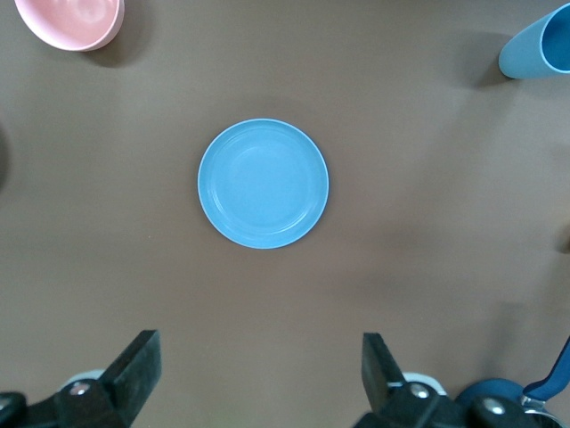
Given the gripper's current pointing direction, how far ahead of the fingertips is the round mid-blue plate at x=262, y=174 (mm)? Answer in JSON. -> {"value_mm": 387}
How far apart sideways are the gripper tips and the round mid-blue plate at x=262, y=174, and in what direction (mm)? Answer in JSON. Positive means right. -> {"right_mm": -24}
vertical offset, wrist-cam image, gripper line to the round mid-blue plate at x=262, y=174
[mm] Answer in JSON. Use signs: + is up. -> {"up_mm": 80}
